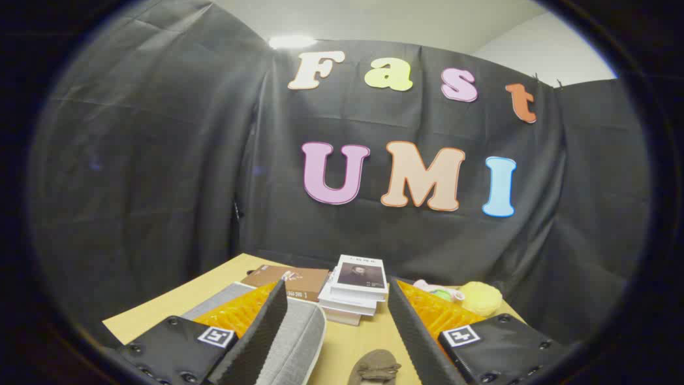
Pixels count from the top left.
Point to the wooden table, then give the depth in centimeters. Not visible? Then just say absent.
(339, 356), 34.2 centimeters
